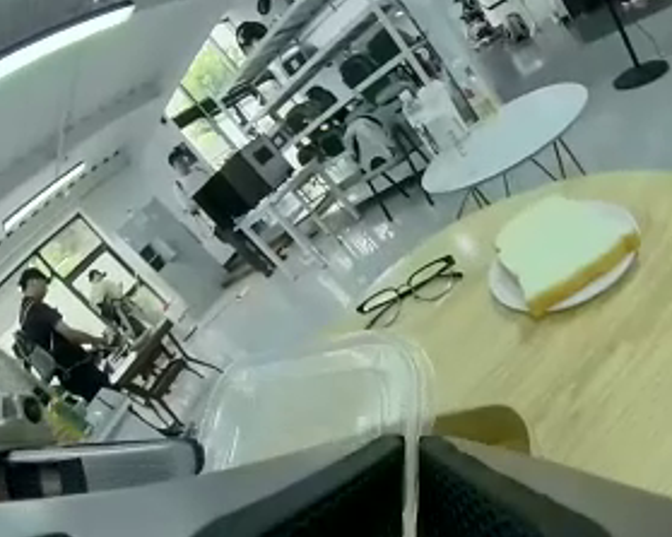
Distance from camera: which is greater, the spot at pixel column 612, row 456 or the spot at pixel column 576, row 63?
the spot at pixel column 576, row 63
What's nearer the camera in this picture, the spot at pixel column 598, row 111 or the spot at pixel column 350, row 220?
the spot at pixel column 598, row 111
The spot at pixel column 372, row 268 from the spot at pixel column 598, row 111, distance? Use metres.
1.95 metres
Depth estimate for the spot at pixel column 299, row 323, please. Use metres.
2.91 metres
